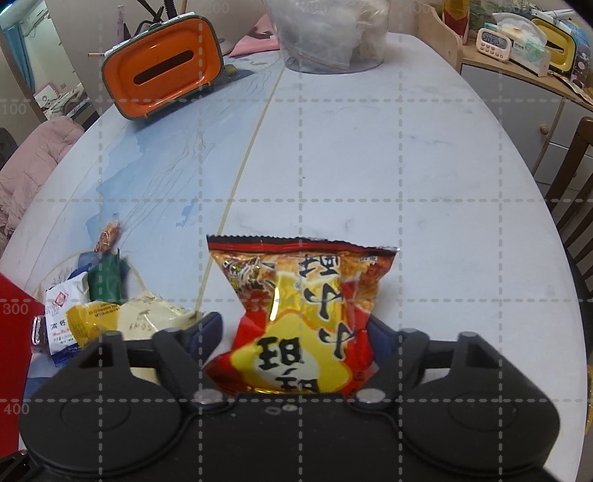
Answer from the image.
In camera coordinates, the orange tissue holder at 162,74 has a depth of 32.3 centimeters.
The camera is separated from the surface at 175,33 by 28.3 centimeters.
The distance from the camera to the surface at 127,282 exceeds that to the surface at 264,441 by 16.4 centimeters.
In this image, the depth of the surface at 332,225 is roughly 20.5 centimeters.
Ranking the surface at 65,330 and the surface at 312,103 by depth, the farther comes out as the surface at 312,103.
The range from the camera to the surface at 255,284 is 12.0 centimeters.
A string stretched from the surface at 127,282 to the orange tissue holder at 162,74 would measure 32.4 centimeters.
